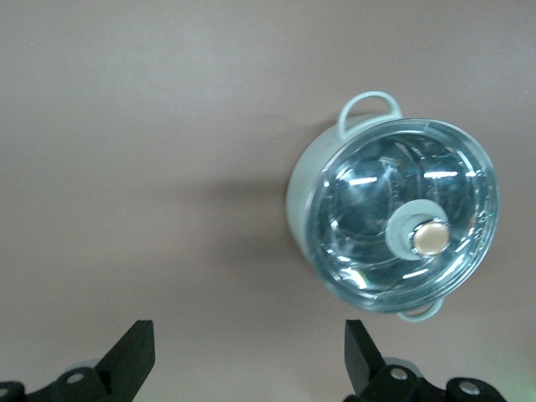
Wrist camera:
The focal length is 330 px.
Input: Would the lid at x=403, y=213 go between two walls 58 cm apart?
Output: Yes.
